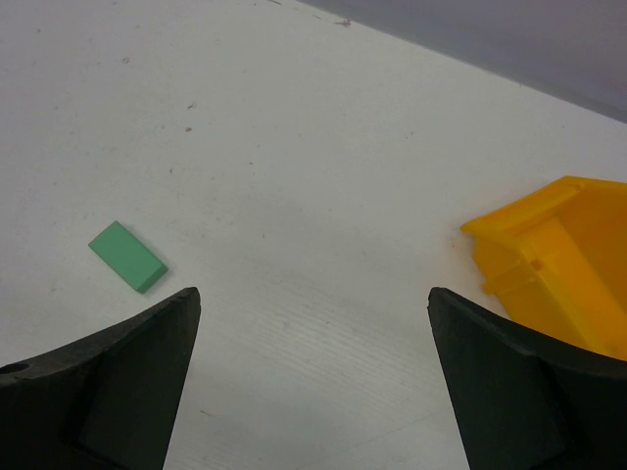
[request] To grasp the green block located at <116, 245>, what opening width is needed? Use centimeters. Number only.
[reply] 2.8
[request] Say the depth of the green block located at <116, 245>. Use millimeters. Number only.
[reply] 306
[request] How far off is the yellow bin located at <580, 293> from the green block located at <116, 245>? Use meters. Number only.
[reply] 0.401
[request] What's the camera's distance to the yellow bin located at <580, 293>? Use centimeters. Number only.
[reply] 34.2
